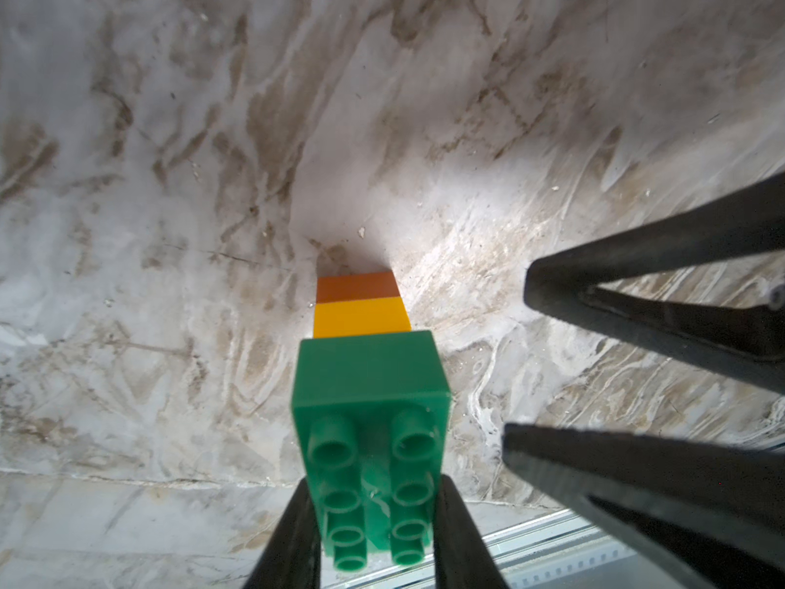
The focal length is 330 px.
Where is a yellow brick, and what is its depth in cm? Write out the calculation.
Position in the image: (378, 315)
Endpoints: (314, 321), (406, 313)
Span in the image = √((406 − 314)² + (321 − 313)²) = 92 px
Actual span ≈ 3.1 cm
Distance from the camera = focal length × actual span ÷ span in the image = 330 × 3.1 ÷ 92 = 11.1 cm
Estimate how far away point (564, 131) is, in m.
0.117
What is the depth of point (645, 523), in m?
0.061
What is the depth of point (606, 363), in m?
0.181
